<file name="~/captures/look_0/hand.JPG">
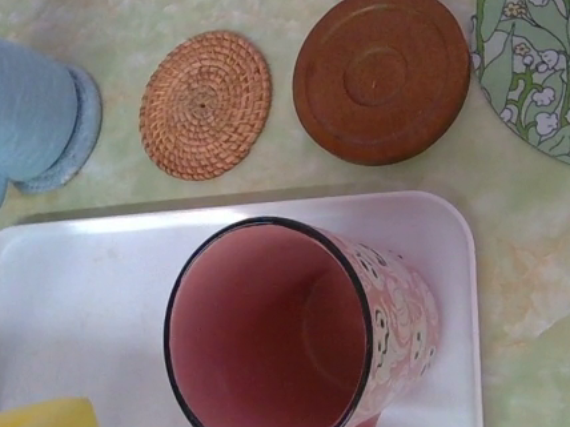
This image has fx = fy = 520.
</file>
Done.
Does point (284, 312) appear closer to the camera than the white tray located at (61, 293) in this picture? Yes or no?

yes

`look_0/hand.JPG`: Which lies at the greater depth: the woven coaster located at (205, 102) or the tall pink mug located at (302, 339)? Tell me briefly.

My answer is the woven coaster.

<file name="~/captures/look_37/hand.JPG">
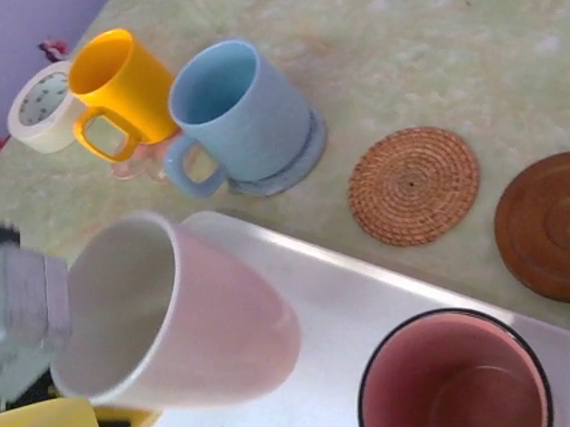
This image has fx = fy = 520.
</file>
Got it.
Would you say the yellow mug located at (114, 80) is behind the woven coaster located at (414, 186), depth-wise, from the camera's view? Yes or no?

yes

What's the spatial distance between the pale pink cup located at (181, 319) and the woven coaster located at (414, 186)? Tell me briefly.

Just about 25.7 centimetres.

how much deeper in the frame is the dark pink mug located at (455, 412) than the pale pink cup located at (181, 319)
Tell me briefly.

11.4 centimetres more distance.

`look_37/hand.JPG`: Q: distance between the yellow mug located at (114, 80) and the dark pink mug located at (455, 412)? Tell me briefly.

approx 40.6 centimetres

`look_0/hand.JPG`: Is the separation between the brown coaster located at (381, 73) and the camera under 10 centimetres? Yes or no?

no

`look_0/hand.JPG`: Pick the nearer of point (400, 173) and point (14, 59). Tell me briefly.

The nearer one is point (400, 173).

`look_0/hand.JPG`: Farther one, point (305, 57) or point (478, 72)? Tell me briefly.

I think point (305, 57).

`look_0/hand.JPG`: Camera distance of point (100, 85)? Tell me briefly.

Around 42.6 centimetres.

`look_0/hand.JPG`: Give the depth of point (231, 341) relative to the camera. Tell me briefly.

I'd estimate 23.8 centimetres.

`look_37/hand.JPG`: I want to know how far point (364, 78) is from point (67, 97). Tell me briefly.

I'd say 37.2 centimetres.

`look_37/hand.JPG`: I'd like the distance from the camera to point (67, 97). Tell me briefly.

Roughly 65.2 centimetres.

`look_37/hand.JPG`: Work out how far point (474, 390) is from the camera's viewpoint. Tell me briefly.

That's 31.8 centimetres.

